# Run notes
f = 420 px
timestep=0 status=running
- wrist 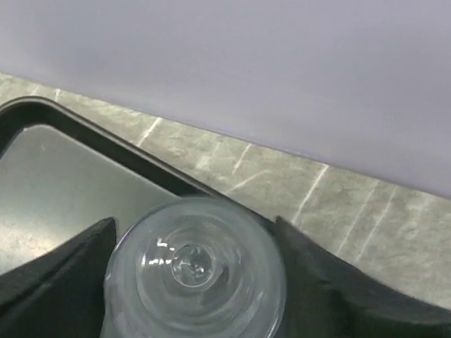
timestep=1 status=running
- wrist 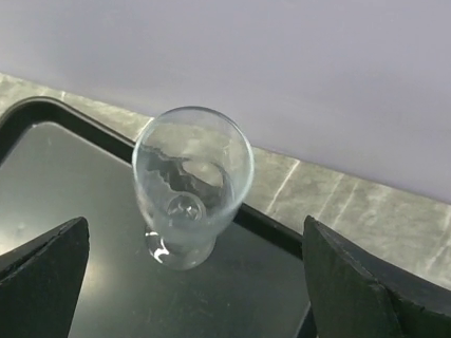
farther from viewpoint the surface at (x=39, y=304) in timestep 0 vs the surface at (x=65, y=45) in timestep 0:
surface at (x=65, y=45) in timestep 0
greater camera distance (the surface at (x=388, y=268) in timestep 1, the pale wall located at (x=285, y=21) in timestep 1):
pale wall located at (x=285, y=21) in timestep 1
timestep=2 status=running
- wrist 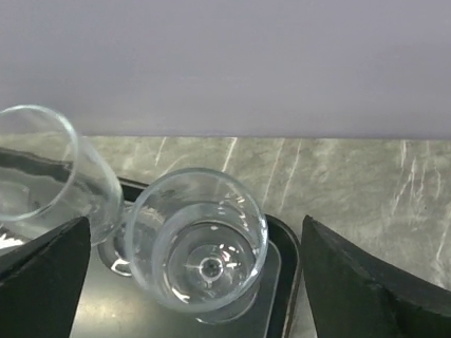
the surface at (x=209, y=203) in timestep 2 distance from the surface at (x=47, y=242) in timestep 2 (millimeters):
124
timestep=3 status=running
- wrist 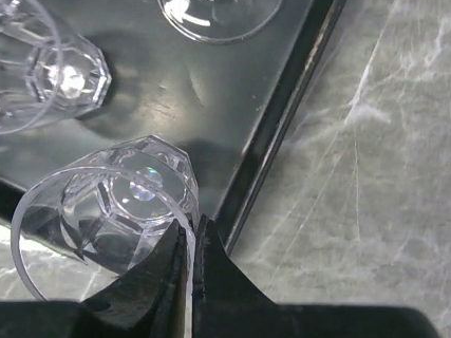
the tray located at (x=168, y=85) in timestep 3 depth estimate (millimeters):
238
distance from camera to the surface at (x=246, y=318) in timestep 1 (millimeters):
367
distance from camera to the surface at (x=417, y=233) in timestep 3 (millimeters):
231
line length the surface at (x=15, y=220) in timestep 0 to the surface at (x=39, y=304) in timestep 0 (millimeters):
275
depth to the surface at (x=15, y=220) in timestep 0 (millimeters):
325
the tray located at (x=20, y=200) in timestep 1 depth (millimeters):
369
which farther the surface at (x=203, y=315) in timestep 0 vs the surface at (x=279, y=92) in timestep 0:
surface at (x=279, y=92) in timestep 0
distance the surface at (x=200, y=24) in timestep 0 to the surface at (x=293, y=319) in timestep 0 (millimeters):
169
